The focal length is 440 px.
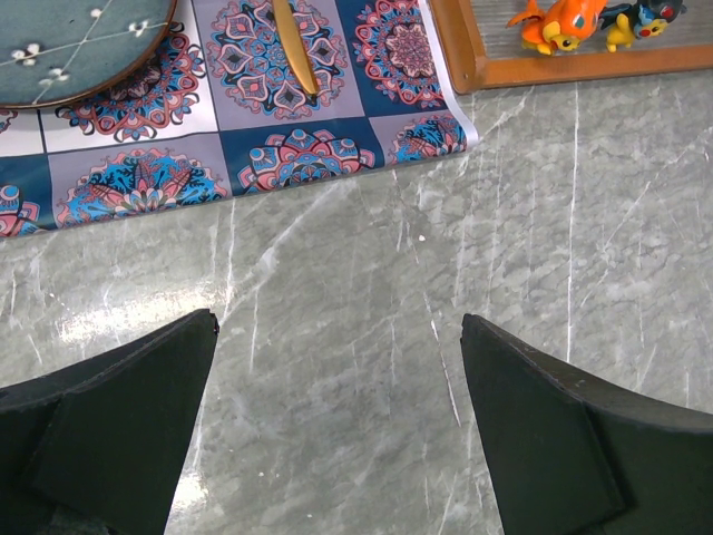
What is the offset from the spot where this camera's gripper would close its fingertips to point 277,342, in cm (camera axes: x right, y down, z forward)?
(-4.9, 3.4, 16.2)

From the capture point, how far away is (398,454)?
319 mm

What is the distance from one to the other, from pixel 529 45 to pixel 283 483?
15.59 inches

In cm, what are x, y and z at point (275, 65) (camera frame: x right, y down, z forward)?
(-6.2, -16.1, 34.1)

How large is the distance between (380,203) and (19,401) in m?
0.295

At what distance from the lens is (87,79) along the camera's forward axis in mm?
287

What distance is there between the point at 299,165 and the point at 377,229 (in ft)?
0.251

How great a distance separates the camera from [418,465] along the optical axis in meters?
0.321

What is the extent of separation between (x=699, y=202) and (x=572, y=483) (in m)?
0.476

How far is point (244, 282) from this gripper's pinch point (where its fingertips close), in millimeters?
179

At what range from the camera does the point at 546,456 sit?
0.272 feet

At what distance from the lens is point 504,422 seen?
0.106 metres

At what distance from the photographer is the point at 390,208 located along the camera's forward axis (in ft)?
1.140

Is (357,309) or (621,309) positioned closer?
(357,309)

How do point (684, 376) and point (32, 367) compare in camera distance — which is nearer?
point (32, 367)

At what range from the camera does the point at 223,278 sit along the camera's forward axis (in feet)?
1.016

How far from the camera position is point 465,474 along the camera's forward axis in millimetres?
328

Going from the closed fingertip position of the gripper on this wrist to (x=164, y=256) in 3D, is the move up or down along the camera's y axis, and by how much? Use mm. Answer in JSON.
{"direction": "up", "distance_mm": 27}

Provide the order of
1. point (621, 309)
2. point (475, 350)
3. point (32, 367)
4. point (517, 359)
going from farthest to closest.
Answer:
point (621, 309) → point (32, 367) → point (475, 350) → point (517, 359)

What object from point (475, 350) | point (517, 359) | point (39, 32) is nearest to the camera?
point (517, 359)

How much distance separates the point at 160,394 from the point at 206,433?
0.678ft

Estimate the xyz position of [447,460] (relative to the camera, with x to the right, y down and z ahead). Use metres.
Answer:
(0.069, 0.143, 0.326)

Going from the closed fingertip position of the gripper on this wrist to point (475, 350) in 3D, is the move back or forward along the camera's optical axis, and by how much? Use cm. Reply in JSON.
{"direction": "back", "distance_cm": 1.9}

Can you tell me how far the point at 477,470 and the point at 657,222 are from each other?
0.946ft

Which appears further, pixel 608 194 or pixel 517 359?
pixel 608 194

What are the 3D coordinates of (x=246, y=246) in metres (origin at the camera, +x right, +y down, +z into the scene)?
(-0.079, -0.017, 0.317)

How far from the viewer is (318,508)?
0.300 meters
